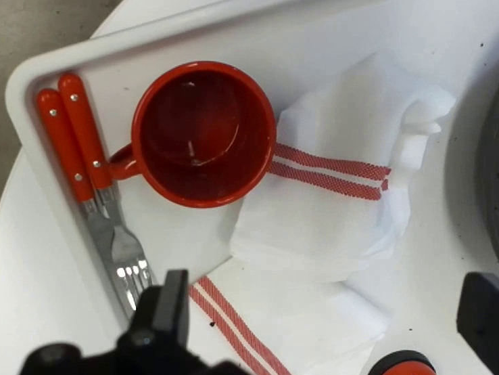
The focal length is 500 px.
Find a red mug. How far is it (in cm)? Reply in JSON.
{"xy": [203, 135], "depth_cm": 37.1}
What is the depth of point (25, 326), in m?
0.452
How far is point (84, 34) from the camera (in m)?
1.047
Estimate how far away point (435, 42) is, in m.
0.381
